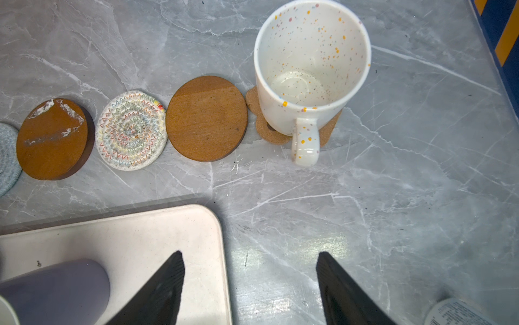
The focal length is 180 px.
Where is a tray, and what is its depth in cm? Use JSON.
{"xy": [140, 231], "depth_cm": 23.3}
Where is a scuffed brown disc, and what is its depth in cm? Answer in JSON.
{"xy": [52, 137], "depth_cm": 25.4}
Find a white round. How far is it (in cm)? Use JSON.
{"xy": [131, 130], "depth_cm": 25.1}
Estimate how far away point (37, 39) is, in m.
0.29
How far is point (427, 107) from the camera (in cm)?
22.6
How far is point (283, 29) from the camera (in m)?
0.16
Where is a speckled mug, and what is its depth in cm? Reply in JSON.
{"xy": [311, 56], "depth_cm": 20.3}
